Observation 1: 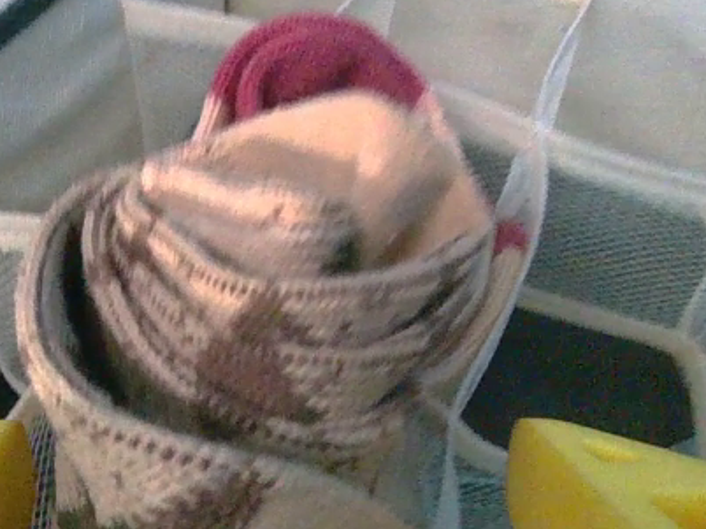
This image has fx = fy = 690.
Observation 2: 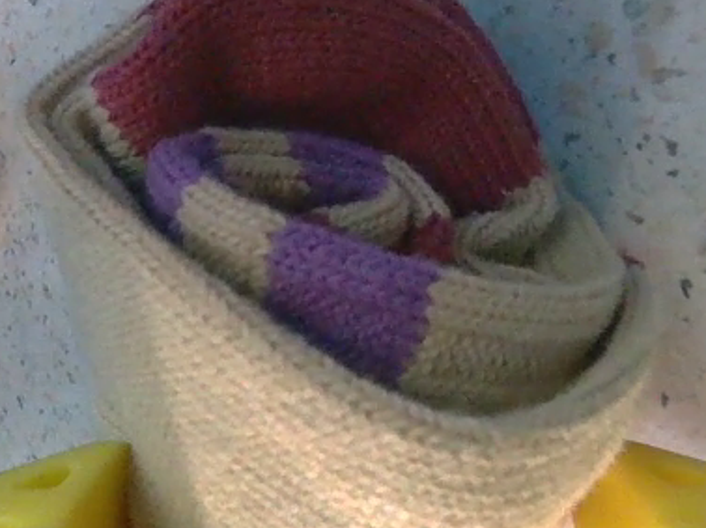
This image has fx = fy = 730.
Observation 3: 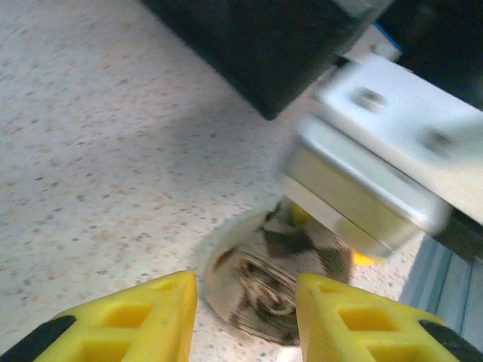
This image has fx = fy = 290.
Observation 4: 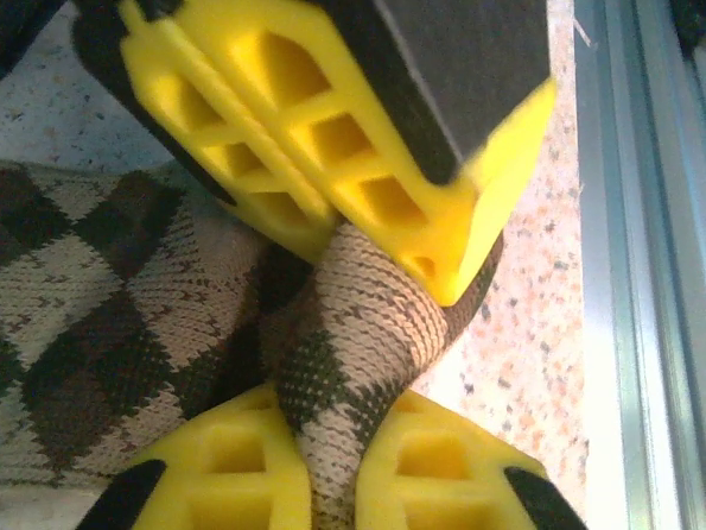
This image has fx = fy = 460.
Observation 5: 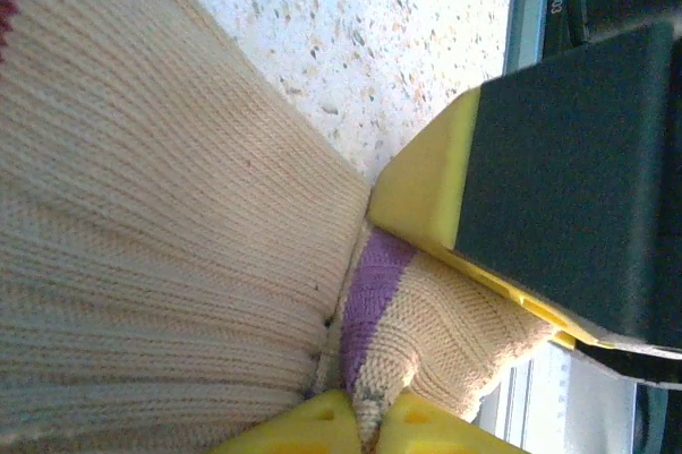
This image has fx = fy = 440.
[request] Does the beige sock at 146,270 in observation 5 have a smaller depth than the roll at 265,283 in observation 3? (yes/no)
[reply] Yes
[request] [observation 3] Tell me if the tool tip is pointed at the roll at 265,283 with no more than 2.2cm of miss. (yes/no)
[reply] No
